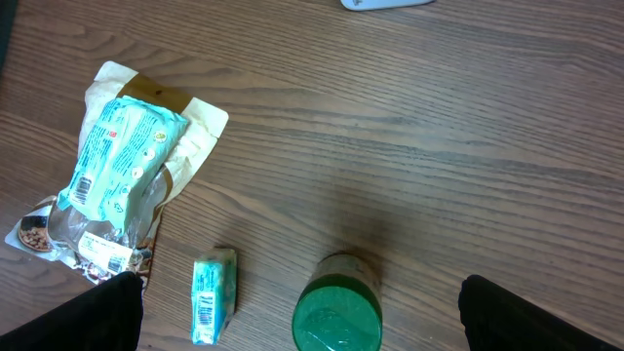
[request] The gripper tips — how far from the green lid, in centimetres?
[reply] 14.6
[request] I need to line up with the barcode @ [81, 190]. How far sideways, in centimetres? Positive means right.
[reply] -21.0
[request] In the wrist view, how should the gripper be shifted to sit in line with the green packet @ [213, 291], in centimetres? Count right and down as positive.
[reply] -8.6, 13.8
